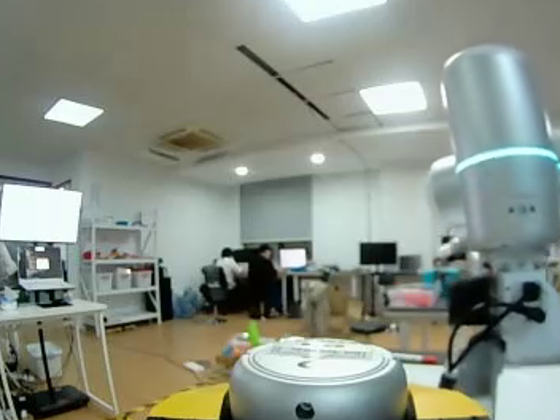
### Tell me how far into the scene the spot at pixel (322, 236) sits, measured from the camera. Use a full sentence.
The spot at pixel (322, 236) is at a depth of 5.30 m.

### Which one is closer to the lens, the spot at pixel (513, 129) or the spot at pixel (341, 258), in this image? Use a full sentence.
Comparing how far the spot at pixel (513, 129) and the spot at pixel (341, 258) are from the camera, the nearer is the spot at pixel (513, 129).

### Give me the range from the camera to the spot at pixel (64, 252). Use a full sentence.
The z-distance from the camera to the spot at pixel (64, 252) is 4.40 m.

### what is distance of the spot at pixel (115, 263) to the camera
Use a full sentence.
The estimated depth of the spot at pixel (115, 263) from the camera is 4.49 m.

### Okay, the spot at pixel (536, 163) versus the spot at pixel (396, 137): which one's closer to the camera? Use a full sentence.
Between the spot at pixel (396, 137) and the spot at pixel (536, 163), the nearer to the camera turns out to be the spot at pixel (536, 163).

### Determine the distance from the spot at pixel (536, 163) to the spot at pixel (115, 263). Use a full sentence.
A straight line from the spot at pixel (536, 163) to the spot at pixel (115, 263) would be 5.08 m long.

